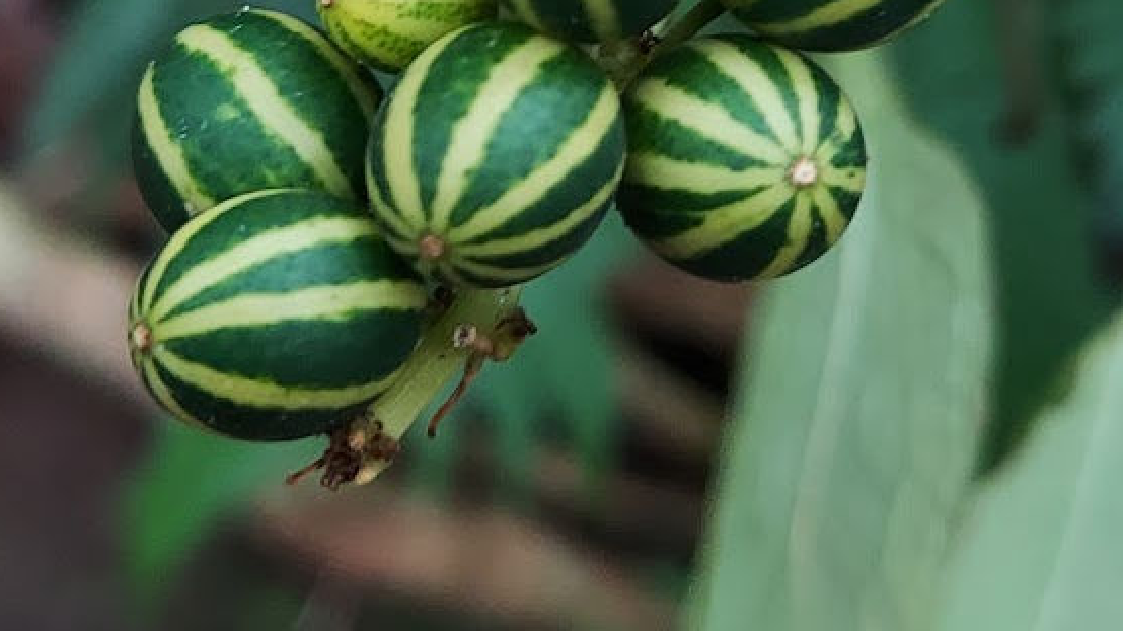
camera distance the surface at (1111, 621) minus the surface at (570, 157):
3.0 in
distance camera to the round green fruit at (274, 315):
5.0 in
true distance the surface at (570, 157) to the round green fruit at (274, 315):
0.6 in
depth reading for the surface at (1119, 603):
7.9 in
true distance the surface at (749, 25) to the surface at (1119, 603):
3.3 in
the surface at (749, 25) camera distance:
5.3 in
